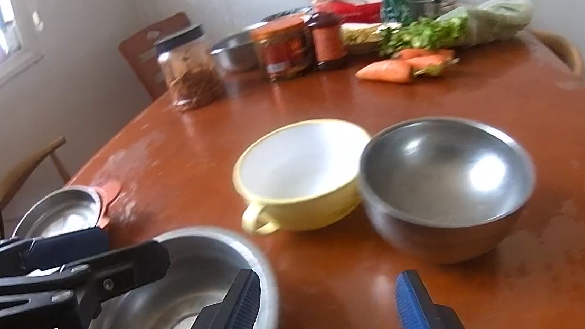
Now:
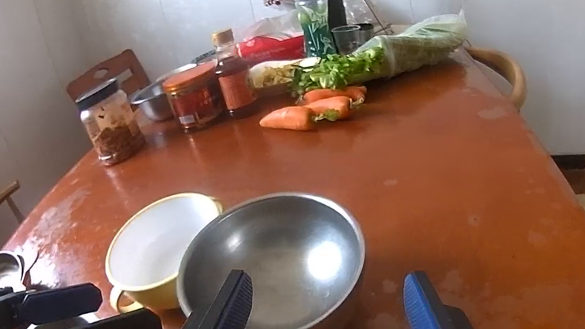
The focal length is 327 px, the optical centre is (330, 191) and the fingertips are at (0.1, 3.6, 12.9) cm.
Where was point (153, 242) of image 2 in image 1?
[284, 164]
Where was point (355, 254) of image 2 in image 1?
[522, 175]
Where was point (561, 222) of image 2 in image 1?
out of view
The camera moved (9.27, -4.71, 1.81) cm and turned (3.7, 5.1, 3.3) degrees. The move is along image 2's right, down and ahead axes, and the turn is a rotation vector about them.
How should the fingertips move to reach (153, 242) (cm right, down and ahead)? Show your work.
Same point in image 1: (284, 164)
Lens distortion: too large to triangulate
Depth ≈ 27.6 cm
Right of the camera ≈ -16.9 cm
Down from the camera ≈ 4.9 cm
Offset = (right, down, depth) - fingertips = (-16.9, 4.9, 27.6) - (0.1, 3.6, 12.9) = (-17.0, 1.3, 14.7) cm
Would closing now pinch that exact spot? no
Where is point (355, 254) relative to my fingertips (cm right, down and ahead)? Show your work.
Same point in image 1: (522, 175)
Lens distortion: too large to triangulate
Depth ≈ 18.6 cm
Right of the camera = (x - centre x) · depth / focal length = (355 - 330) · 18.6 / 327 = 1.4 cm
Down from the camera = (y - centre y) · depth / focal length = (254 - 191) · 18.6 / 327 = 3.6 cm
Offset = (right, down, depth) - fingertips = (1.4, 3.6, 18.6) - (0.1, 3.6, 12.9) = (1.3, 0.0, 5.7) cm
Would closing now pinch that exact spot? no
